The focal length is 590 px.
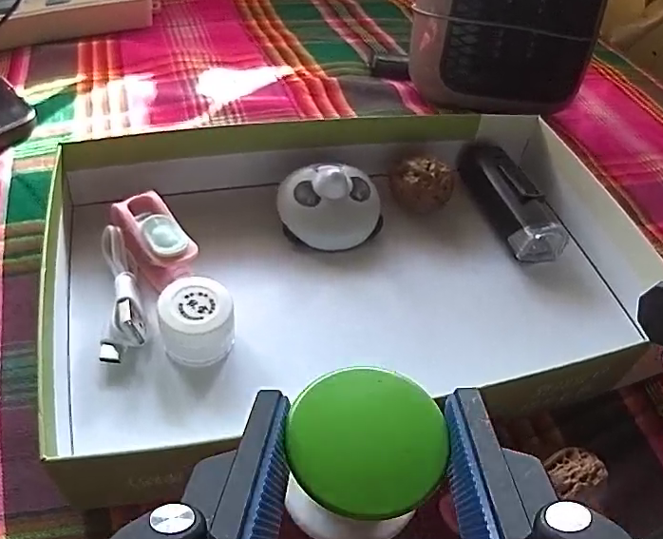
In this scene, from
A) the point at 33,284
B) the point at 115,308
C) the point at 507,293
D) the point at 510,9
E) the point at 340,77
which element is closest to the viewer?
the point at 115,308

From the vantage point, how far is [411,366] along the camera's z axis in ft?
0.705

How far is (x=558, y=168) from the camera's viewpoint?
28.2 centimetres

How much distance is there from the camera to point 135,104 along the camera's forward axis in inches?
12.26

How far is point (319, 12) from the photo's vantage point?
0.446 m

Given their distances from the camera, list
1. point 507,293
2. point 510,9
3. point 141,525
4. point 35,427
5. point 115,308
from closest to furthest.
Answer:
1. point 141,525
2. point 35,427
3. point 115,308
4. point 507,293
5. point 510,9

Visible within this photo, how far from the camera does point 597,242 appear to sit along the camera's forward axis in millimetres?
261

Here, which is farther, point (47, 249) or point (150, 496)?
point (47, 249)

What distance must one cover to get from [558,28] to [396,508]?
30.4 cm

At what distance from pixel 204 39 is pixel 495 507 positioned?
382 millimetres

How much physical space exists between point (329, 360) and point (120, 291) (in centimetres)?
7.9

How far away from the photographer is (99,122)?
0.981 feet

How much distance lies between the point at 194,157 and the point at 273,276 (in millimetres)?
66

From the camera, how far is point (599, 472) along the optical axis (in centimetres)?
16.4

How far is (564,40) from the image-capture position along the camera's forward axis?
0.313m

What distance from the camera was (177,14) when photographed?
1.358ft

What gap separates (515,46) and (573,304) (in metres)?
0.162

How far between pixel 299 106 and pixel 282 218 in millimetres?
110

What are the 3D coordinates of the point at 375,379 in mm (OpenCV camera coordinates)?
(9, 22, 117)

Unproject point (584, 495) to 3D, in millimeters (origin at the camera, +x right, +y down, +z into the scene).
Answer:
(78, 71, 160)

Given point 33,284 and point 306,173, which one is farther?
point 306,173

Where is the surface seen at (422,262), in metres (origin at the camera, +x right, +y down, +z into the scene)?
(0.039, -0.003, 0.253)

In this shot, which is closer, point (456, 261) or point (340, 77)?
point (456, 261)
